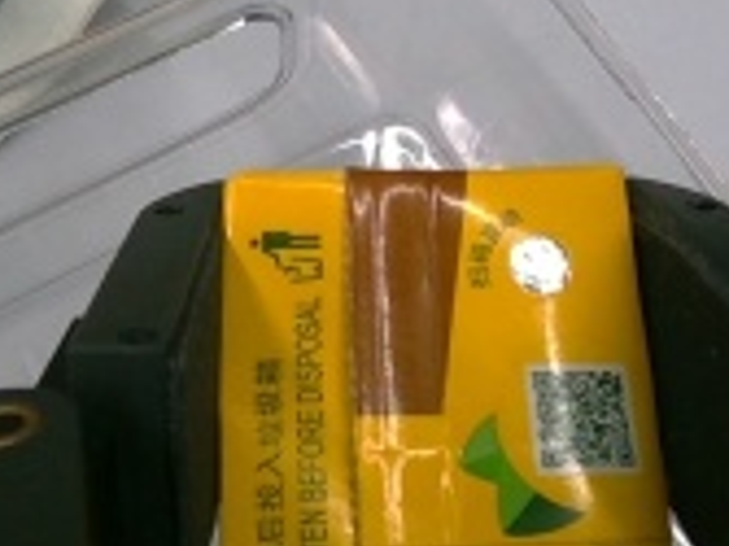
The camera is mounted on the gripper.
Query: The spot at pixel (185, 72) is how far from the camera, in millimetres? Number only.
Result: 226
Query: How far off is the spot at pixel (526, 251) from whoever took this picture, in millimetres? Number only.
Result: 89
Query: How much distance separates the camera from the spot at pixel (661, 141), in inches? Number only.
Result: 9.1
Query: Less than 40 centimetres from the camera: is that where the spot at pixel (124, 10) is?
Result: yes
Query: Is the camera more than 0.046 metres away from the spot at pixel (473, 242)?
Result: yes
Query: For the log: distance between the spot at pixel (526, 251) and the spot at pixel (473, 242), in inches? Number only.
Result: 0.2
